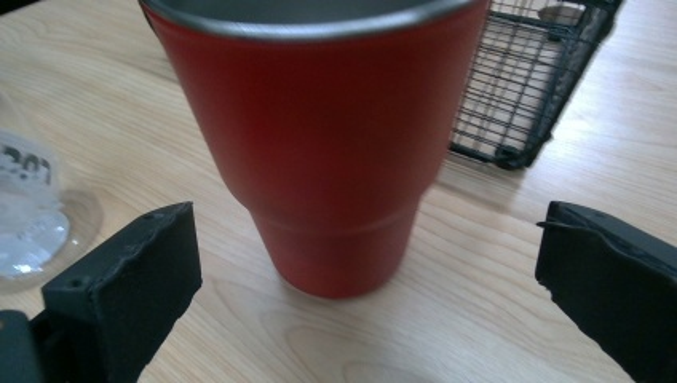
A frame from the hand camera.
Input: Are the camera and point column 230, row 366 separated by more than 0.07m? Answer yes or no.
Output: Yes.
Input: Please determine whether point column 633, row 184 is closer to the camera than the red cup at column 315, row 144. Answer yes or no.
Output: No.
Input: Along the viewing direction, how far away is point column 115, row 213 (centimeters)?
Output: Point column 115, row 213 sits about 20.4cm away.
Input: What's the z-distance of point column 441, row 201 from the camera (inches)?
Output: The camera is 7.8in from point column 441, row 201.
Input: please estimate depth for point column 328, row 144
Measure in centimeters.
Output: It's about 7.7cm away.
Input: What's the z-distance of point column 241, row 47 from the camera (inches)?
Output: The depth is 2.4in.
